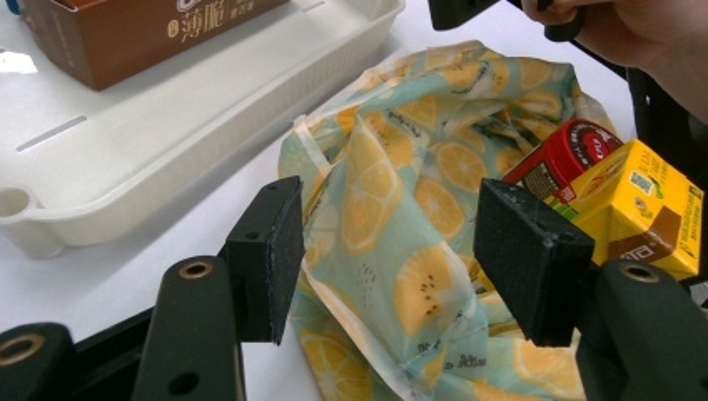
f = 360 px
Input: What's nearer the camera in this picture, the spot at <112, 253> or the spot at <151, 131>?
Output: the spot at <112, 253>
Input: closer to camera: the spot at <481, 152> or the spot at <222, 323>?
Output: the spot at <222, 323>
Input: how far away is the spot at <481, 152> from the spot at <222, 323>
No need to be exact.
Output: 280 mm
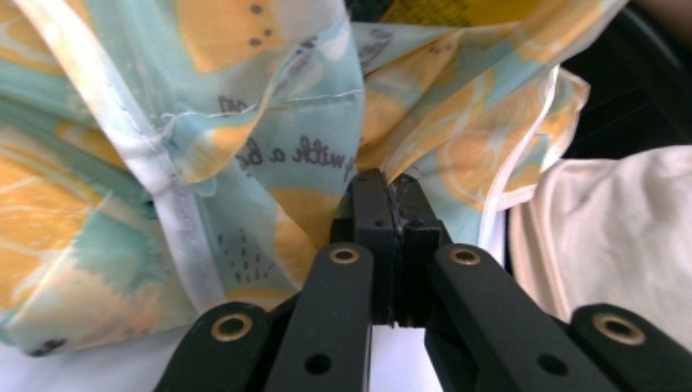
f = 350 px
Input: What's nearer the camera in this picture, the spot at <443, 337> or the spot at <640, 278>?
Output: the spot at <443, 337>
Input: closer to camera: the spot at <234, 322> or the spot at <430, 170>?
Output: the spot at <234, 322>
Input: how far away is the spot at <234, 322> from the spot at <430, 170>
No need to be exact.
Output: 90 mm
